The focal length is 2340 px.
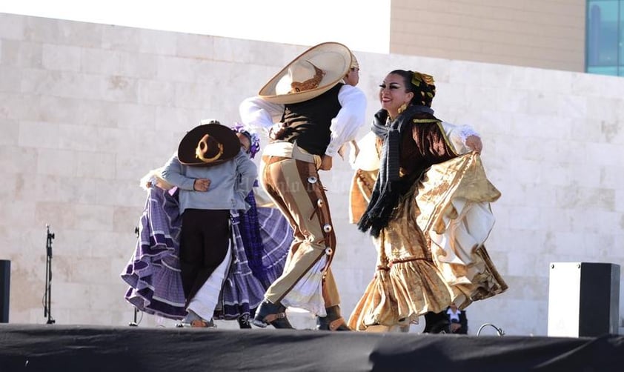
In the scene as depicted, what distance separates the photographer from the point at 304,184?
12.0 metres

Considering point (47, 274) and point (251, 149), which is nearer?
point (251, 149)

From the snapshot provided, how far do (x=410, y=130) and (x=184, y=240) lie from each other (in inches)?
102

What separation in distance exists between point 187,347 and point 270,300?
389 centimetres

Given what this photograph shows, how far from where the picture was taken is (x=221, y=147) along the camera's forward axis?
13.8 metres

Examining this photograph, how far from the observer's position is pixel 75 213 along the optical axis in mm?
21635

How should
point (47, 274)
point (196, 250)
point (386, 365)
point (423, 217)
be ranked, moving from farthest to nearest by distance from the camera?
1. point (47, 274)
2. point (196, 250)
3. point (423, 217)
4. point (386, 365)

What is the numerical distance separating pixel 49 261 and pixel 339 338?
11.5 metres

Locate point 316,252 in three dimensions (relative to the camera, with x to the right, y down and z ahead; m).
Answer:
(0.02, 0.33, 11.75)

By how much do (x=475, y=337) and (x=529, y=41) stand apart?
3965cm

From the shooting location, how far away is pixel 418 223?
446 inches

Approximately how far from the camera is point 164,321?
59.6ft

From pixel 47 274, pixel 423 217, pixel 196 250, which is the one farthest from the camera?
pixel 47 274

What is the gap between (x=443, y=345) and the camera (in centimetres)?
742

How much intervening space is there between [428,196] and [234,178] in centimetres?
271

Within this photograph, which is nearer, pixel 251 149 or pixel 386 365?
pixel 386 365

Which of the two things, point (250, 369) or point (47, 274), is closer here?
point (250, 369)

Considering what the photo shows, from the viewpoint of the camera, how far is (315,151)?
1207 centimetres

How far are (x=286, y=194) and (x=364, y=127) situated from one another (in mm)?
11533

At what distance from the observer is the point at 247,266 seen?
14106 mm

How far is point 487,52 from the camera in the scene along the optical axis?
45901mm

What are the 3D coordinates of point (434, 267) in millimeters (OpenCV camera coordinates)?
(593, 393, 11329)

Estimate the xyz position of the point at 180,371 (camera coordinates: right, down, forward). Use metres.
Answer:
(-0.43, 0.61, 7.73)
